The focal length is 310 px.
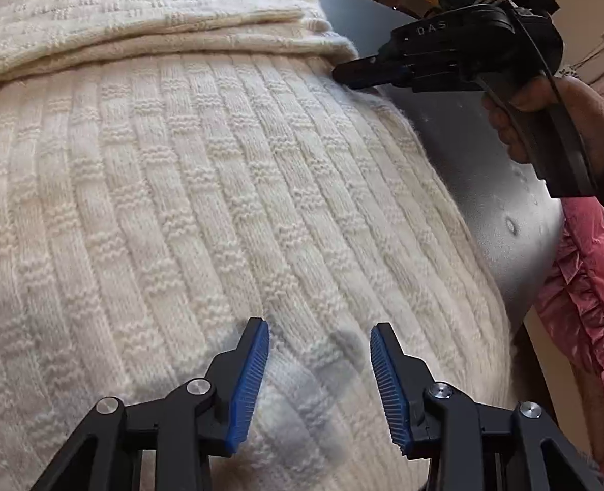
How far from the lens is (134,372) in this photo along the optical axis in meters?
0.10

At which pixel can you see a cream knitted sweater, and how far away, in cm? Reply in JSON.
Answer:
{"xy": [156, 194], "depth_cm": 12.5}

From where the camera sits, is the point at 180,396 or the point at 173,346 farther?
the point at 173,346

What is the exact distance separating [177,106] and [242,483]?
17.9 cm

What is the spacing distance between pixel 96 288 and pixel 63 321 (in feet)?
0.06

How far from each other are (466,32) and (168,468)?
22.7cm

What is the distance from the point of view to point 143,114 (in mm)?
134

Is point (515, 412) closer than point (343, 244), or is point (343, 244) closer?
point (515, 412)

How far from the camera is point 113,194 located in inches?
4.52

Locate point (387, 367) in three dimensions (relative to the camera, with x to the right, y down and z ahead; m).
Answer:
(0.028, 0.041, 0.096)

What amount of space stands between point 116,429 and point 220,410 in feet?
0.10

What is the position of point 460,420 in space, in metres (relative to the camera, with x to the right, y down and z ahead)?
(0.039, 0.044, 0.063)

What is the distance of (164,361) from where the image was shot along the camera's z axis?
104mm

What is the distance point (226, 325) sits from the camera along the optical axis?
4.74 inches

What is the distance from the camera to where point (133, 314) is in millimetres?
104

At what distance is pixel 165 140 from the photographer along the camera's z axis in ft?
0.44

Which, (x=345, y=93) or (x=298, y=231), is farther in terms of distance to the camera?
(x=345, y=93)

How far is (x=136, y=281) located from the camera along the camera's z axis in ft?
0.36
